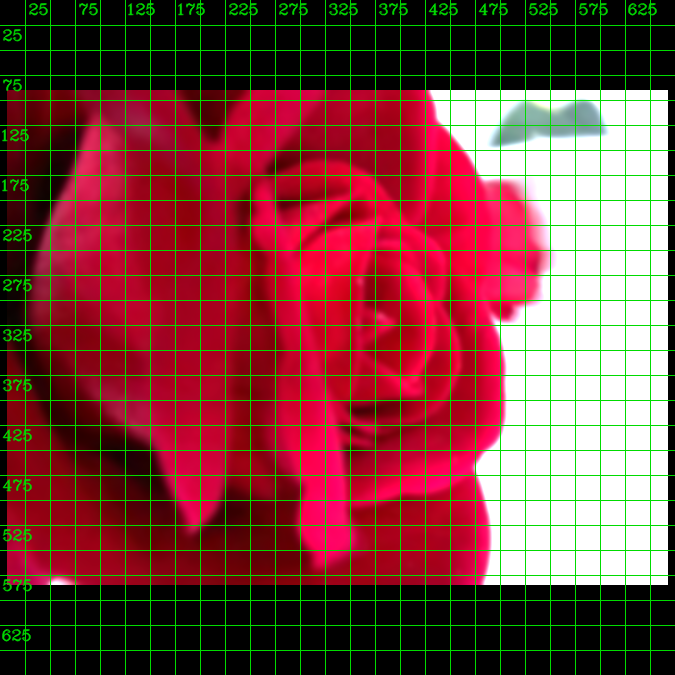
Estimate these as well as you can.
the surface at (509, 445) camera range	11.2 in
